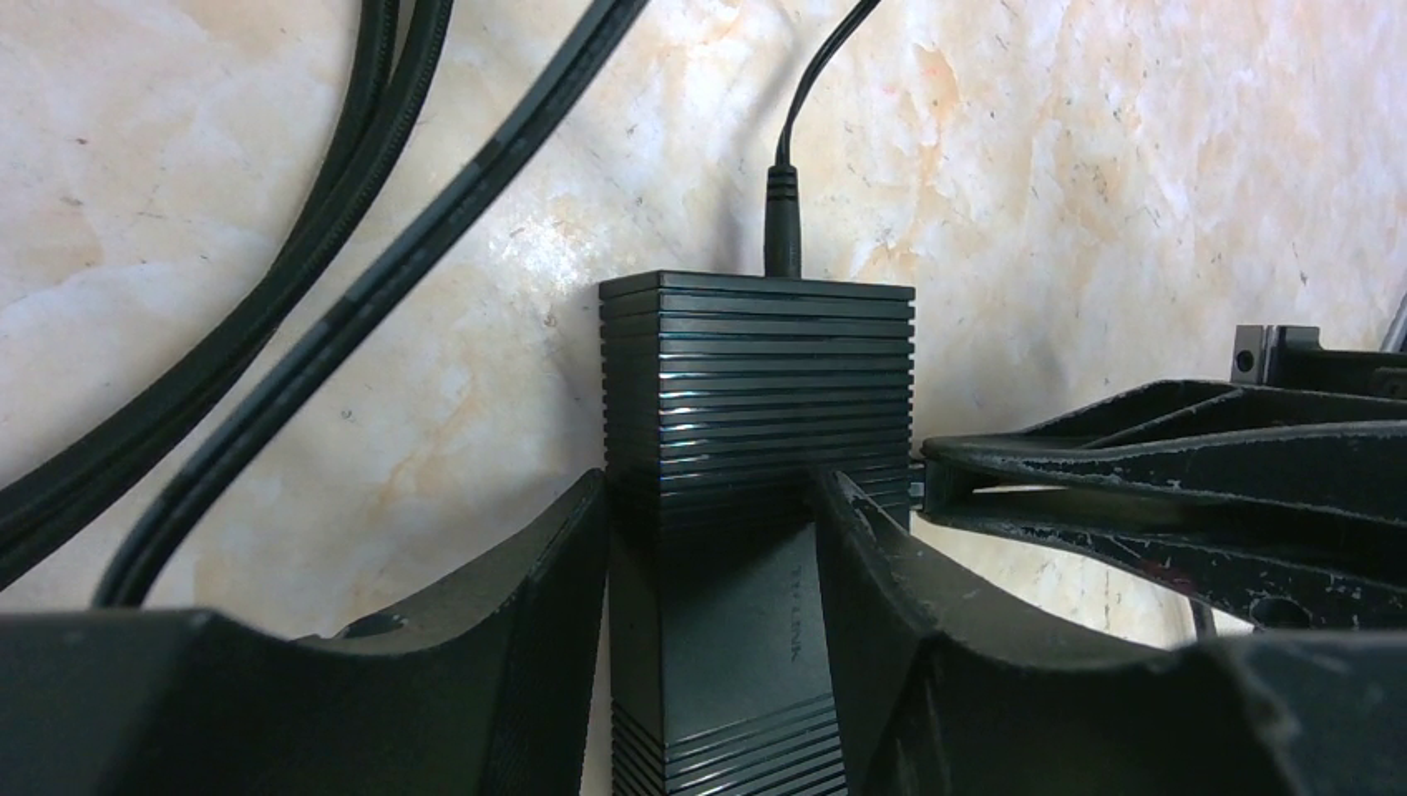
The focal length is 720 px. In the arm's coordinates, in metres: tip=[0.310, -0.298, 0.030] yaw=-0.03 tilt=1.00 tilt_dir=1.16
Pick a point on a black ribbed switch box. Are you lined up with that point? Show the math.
Black ribbed switch box: at (759, 365)
Where the gripper would land if lowered straight down: (715, 490)
Offset right in the picture ~ 0.003 m
Offset up in the picture ~ 0.025 m
Picture right, in the arm's axes = (cos(yaw), sin(yaw)) = (cos(-0.03), sin(-0.03)) = (1.000, -0.030)
Picture up, in the arm's axes = (-sin(yaw), cos(yaw)) = (0.030, 1.000)
Move = offset right * picture right + offset up * picture up = 0.003 * (1.000, -0.030) + 0.025 * (0.030, 1.000) = (0.004, 0.025) m
Goal = tip + move = (0.310, -0.298) + (0.004, 0.025) = (0.314, -0.273) m
Distance to move = sqrt(0.004**2 + 0.025**2) = 0.025 m
Lined up (within 0.02 m)? 0.025 >= 0.02, so no
